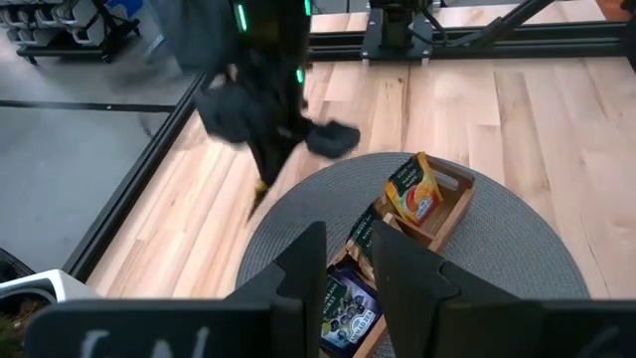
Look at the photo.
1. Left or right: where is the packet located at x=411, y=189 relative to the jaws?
right
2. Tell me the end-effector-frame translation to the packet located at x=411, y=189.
right by 0.089 m / down by 0.072 m / forward by 0.232 m
